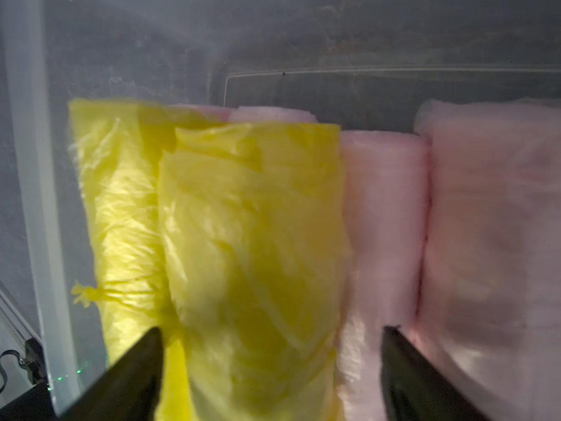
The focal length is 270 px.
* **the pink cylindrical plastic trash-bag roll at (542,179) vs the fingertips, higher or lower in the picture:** Higher
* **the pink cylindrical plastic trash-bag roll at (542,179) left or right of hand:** Right
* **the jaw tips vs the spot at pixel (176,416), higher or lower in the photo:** Higher
